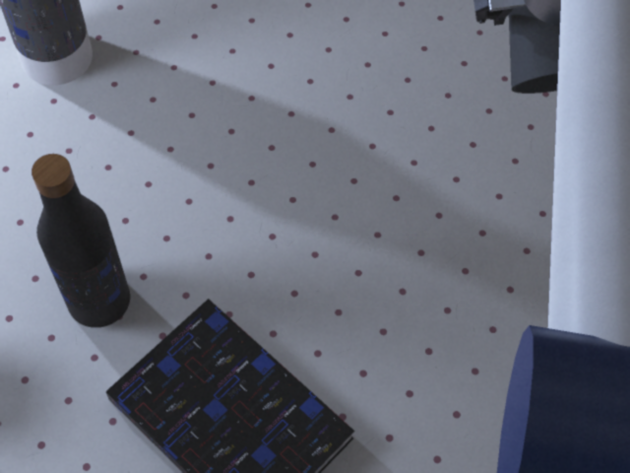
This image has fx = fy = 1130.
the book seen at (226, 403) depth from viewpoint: 100.0 centimeters.
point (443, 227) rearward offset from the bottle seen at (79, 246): 18.4 centimeters.
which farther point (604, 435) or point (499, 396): Point (499, 396).
